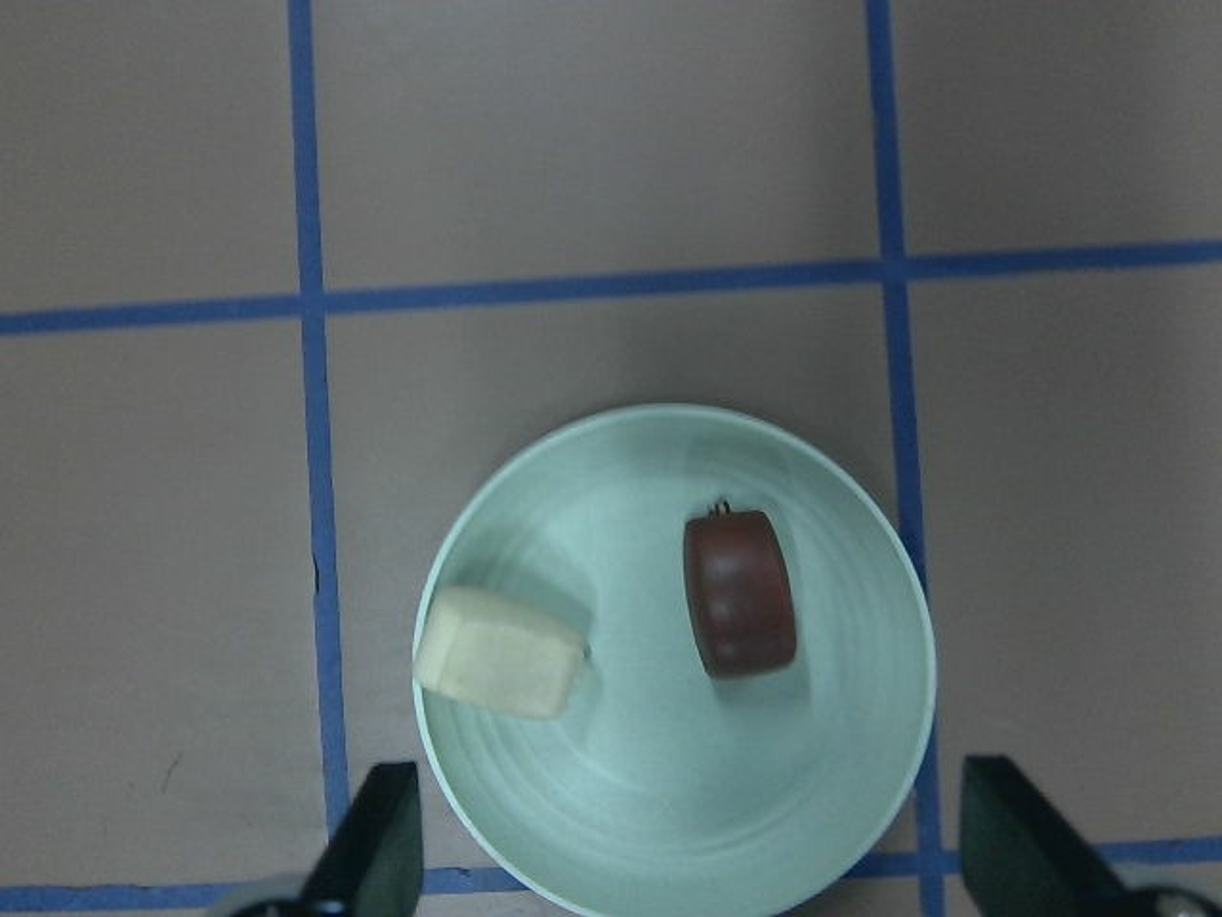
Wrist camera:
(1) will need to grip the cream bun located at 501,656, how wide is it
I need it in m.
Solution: Just about 0.04 m.
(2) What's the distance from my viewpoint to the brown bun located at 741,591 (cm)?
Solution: About 32 cm from the camera.
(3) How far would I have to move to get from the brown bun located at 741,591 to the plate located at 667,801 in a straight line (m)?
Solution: My estimate is 0.10 m.
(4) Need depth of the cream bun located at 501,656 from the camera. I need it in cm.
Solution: That's 32 cm.
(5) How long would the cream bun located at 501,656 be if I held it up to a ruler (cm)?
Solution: I'd say 6 cm.
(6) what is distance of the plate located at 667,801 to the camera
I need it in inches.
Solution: 14 in, roughly.
